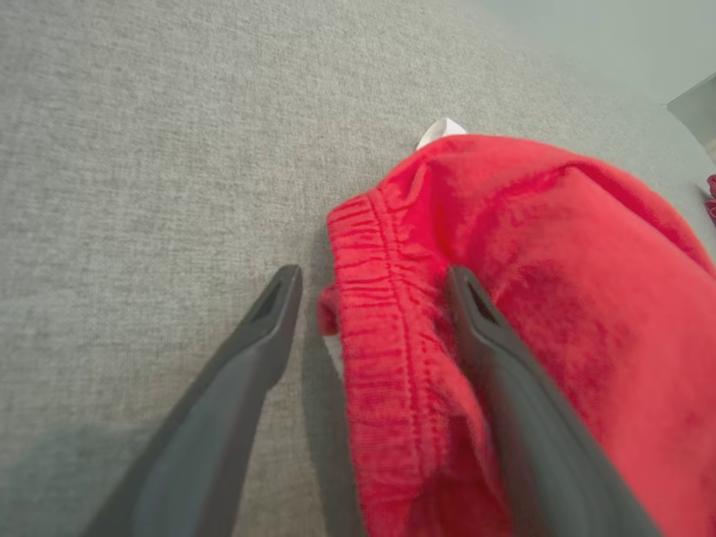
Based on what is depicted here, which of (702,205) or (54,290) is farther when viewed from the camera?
(702,205)

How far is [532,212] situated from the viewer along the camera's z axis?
97 millimetres

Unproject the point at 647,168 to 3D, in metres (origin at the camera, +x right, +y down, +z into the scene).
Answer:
(0.230, -0.080, 0.278)

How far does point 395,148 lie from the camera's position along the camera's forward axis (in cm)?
14.9

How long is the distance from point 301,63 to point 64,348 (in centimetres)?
12.6

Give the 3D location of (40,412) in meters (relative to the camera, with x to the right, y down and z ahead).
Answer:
(-0.066, 0.030, 0.075)

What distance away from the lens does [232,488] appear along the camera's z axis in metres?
0.066

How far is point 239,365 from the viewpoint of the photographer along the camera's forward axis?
0.072 m

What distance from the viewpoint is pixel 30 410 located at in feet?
0.244

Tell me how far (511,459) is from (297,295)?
2.34 inches

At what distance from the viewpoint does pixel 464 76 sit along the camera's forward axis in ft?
0.651

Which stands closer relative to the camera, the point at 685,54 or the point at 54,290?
the point at 54,290

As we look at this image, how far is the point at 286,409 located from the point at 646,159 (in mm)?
342

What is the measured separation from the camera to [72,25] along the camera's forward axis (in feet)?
0.349

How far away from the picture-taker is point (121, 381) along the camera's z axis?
8.3cm

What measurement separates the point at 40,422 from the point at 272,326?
0.051 metres

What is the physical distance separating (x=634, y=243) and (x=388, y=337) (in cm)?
6.8

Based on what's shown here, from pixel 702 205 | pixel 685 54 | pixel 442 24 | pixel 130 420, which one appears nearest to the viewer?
pixel 130 420

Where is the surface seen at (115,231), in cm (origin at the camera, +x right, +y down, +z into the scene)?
(-6.2, -0.9, 9.2)

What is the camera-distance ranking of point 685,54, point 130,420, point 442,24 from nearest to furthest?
point 130,420, point 442,24, point 685,54

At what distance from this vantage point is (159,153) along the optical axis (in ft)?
0.342

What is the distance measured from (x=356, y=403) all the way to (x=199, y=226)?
0.209 ft
